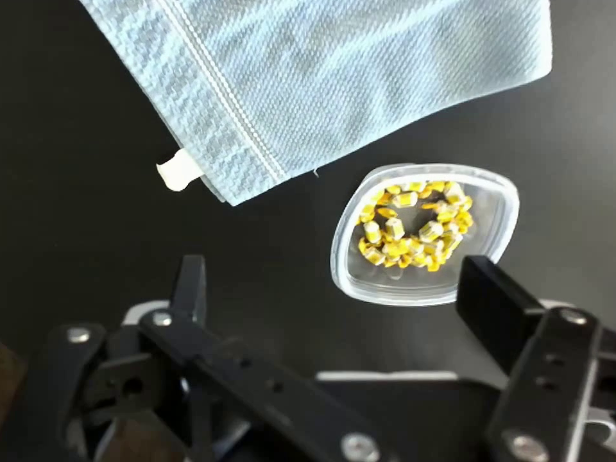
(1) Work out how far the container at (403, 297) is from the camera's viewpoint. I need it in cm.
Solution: About 56.6 cm from the camera.
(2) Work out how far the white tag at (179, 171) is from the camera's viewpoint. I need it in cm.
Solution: About 47.4 cm from the camera.
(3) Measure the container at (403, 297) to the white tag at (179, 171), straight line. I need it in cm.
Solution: Looks like 30.6 cm.
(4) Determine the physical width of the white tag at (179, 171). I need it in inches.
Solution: Approximately 1.5 in.
